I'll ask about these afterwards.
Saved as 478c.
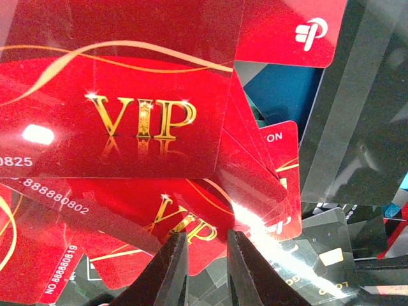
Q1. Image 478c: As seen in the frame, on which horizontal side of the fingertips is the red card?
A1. right

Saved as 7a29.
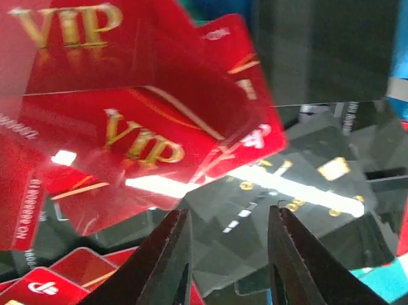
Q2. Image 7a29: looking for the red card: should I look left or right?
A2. left

